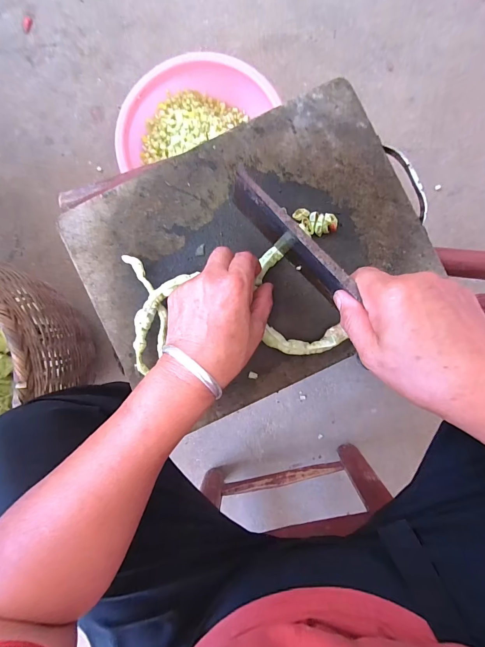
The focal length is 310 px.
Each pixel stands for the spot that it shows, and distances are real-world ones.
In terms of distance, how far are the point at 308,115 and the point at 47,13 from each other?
809 millimetres

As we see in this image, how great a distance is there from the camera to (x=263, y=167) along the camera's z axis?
0.337 meters

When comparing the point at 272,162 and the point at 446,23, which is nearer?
the point at 272,162

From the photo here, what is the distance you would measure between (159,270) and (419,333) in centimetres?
25.5

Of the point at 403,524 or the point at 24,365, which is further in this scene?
the point at 24,365

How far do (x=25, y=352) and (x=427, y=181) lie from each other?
0.853m

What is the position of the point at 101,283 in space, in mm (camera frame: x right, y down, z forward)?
(-155, -44, 341)

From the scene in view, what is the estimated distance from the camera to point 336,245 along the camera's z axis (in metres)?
0.338

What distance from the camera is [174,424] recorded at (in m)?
0.237

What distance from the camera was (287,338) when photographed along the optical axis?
33.0 cm

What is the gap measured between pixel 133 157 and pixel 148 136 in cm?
6.2

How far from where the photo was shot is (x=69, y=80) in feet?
2.362

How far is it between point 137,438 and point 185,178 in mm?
267

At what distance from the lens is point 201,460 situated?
744 millimetres

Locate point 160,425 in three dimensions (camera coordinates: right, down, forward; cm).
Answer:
(-6.2, 7.7, 23.3)

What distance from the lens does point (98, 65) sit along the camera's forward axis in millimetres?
716

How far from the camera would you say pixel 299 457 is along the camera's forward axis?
2.463 ft

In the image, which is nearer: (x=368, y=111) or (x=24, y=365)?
(x=24, y=365)

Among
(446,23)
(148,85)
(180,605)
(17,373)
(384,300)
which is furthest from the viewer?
(446,23)

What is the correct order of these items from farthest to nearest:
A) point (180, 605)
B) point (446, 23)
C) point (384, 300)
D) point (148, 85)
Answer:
point (446, 23) > point (148, 85) > point (180, 605) > point (384, 300)

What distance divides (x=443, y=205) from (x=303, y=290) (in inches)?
22.83

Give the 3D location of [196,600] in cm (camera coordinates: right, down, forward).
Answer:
(-4.7, 28.6, 32.1)

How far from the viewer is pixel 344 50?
0.691m
